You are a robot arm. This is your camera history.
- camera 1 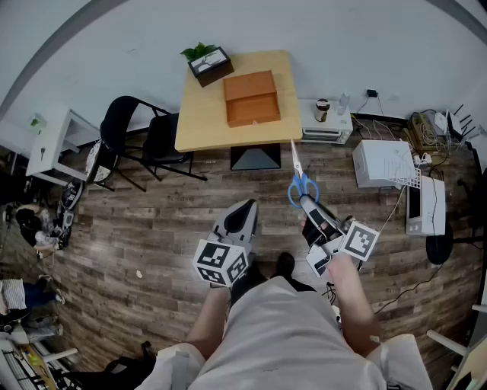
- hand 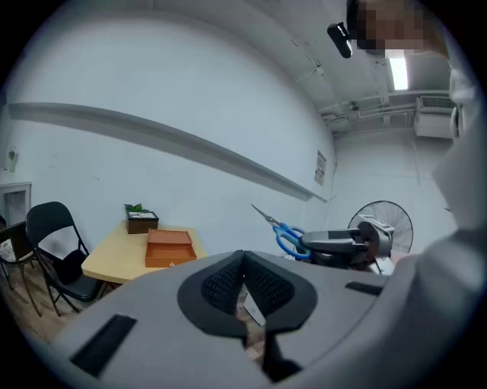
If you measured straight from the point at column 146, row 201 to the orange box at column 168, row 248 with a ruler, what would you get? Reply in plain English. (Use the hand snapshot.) It comes to 19.4 in.
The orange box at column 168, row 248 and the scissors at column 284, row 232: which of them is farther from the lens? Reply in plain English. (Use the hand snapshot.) The orange box is further.
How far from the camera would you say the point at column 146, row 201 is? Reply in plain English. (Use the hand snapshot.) Approximately 30.1 in.
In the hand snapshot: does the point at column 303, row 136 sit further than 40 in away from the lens yes
